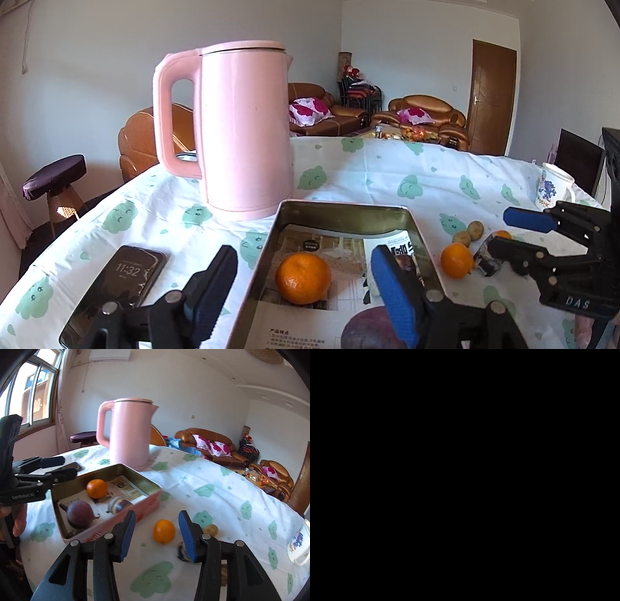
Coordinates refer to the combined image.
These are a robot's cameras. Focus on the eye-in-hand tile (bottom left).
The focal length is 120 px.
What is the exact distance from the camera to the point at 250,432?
298.6 centimetres

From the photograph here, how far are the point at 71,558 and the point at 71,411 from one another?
2610 millimetres

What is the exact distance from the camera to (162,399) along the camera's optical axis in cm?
207.0

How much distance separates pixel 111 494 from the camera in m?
0.259

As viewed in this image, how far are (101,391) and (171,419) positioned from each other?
64.00 inches

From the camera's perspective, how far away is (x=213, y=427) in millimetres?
2787

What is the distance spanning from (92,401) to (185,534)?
8.320 feet

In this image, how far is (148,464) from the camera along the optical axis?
1.391 ft

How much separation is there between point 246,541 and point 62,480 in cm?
34.5

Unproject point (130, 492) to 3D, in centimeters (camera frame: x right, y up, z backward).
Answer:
(-6.1, -2.3, -27.6)

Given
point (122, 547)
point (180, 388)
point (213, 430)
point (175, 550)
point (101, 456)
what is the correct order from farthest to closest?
point (213, 430)
point (180, 388)
point (101, 456)
point (175, 550)
point (122, 547)

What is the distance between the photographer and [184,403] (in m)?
2.244

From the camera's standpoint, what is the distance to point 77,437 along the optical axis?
4.863ft

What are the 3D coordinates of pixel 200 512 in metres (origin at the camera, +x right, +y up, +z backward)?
(0.098, -0.066, -0.248)

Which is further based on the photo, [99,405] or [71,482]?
[99,405]

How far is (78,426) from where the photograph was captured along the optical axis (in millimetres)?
1783

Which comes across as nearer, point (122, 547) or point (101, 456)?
point (122, 547)
